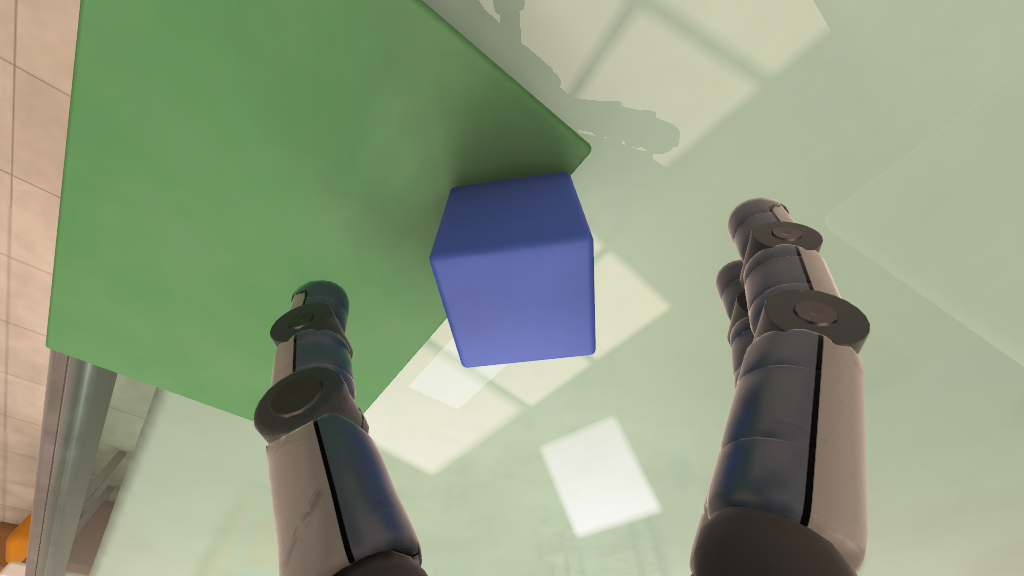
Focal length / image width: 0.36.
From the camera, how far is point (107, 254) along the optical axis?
0.501 ft

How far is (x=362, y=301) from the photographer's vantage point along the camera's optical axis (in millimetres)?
167

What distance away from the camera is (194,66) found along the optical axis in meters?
0.12

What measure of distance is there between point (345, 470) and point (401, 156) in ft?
0.33

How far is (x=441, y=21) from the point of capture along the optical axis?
11.0cm

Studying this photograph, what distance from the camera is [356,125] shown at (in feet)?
0.41

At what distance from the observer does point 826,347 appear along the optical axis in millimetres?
60

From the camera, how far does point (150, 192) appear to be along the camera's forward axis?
138 mm

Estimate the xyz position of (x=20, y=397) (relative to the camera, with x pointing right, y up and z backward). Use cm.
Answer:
(-183.7, -40.9, -146.8)

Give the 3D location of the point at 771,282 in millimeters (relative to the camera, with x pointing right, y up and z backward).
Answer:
(51, 1, -77)

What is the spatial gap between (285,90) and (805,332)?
14.5cm

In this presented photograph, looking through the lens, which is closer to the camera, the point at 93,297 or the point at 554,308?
the point at 554,308

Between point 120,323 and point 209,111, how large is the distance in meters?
0.12

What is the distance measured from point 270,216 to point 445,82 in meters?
0.08

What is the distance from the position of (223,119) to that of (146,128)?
0.03 meters

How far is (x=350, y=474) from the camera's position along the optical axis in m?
0.06

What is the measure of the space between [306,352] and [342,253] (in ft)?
0.24

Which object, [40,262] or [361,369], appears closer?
[361,369]

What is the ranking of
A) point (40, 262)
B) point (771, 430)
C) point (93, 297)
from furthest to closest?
1. point (40, 262)
2. point (93, 297)
3. point (771, 430)

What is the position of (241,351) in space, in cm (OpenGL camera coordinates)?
(-12.7, -3.0, -18.4)

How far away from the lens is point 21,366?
137.1 cm

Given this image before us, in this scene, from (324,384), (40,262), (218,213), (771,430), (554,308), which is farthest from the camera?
(40,262)
